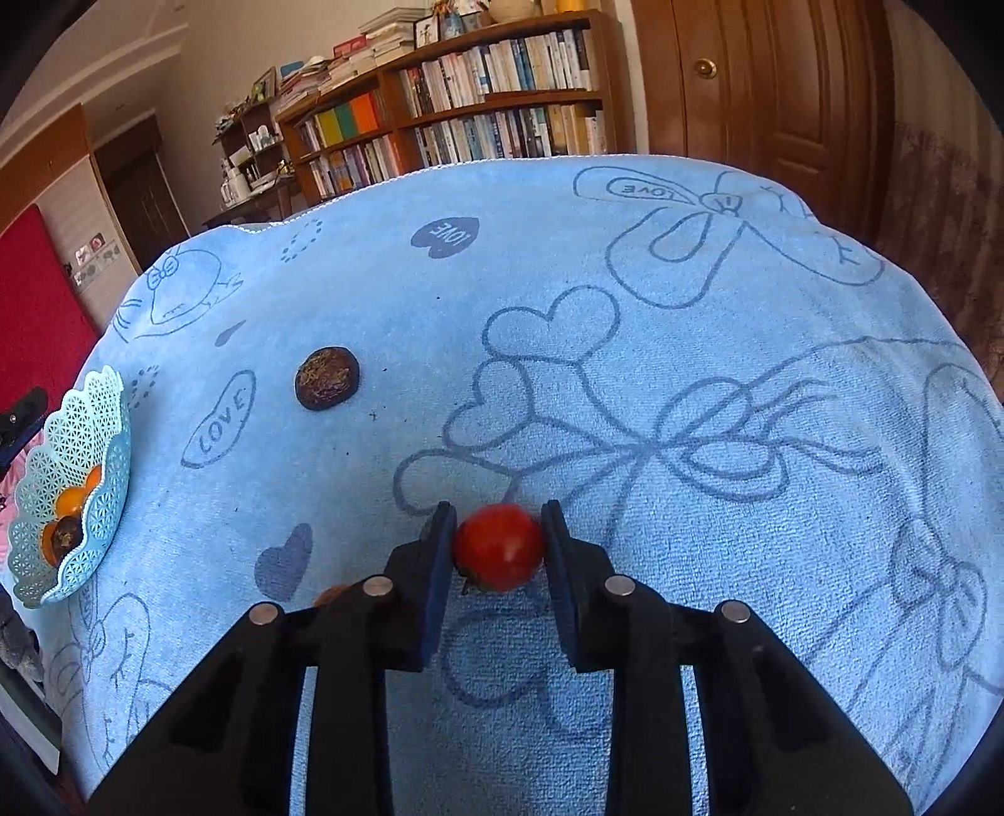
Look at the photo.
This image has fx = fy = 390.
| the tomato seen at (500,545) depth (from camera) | 105 millimeters |
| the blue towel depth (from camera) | 148 millimeters |
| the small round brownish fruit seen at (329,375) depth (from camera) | 189 millimeters |
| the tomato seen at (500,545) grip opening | 26 millimeters |
